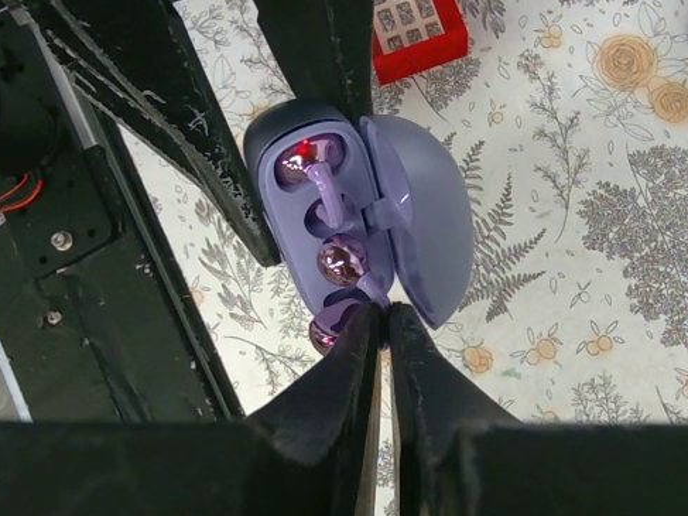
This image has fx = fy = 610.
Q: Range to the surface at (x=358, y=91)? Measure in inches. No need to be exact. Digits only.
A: 6
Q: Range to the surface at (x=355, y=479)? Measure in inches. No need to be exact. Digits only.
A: 3
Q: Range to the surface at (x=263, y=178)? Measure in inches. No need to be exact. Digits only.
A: 5
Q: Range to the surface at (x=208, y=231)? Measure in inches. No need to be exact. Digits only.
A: 17
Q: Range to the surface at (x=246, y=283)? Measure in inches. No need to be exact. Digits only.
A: 17
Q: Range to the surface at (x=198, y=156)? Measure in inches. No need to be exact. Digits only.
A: 6
